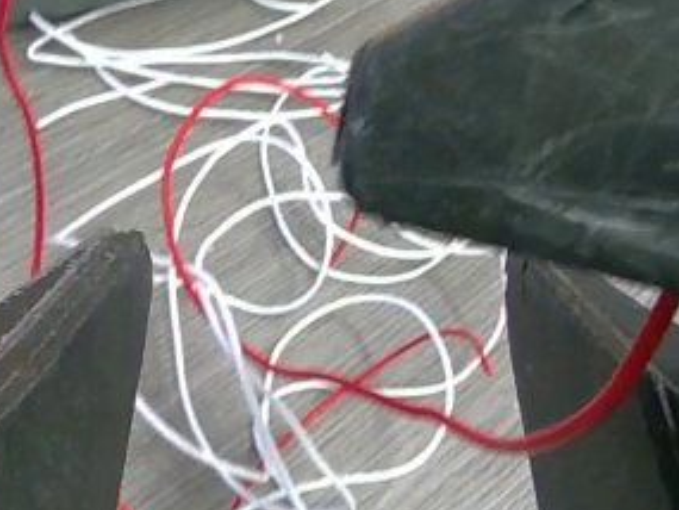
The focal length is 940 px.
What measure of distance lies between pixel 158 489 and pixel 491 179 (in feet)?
0.75

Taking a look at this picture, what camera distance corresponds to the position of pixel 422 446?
29.7 cm

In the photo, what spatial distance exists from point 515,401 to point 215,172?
12.5 cm

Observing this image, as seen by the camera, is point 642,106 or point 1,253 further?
point 1,253

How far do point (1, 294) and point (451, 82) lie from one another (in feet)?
0.81

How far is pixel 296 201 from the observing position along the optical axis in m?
0.32

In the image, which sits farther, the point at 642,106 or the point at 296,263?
the point at 296,263

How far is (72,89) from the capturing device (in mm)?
316

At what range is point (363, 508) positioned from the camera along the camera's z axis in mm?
284

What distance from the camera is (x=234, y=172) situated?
31.8 centimetres

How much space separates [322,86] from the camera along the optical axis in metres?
0.34

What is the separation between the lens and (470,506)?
0.960 ft

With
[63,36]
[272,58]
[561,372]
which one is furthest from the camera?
[272,58]

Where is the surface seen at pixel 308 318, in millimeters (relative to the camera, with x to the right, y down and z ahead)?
(-10, 20, 304)

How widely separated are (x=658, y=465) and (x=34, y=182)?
0.25 metres

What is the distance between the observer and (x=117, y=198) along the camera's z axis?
30.4 cm

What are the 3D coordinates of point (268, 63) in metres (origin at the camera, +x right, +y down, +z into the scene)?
(-0.026, -0.071, 0.340)

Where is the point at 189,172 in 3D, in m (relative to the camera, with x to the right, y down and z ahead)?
(-0.050, -0.028, 0.314)

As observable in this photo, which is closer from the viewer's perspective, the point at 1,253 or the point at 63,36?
the point at 1,253

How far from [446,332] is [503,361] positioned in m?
0.02

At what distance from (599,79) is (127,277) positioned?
0.305 feet

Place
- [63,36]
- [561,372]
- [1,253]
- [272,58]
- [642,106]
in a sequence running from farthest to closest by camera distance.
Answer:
[272,58]
[63,36]
[1,253]
[561,372]
[642,106]

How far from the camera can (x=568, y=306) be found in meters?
0.12
